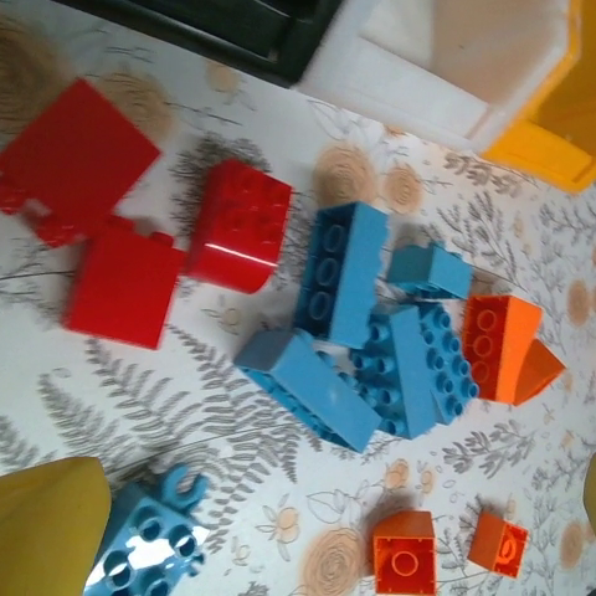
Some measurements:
toward the orange-yellow bin at 579,123, the camera-relative depth direction for the red lego at 75,162: farther
the depth move for the orange-yellow bin at 579,123 to reach the long blue brick at 337,301, relative to the camera, is closer
Horizontally, the orange-yellow bin at 579,123 falls on this side of the gripper in the photo: right
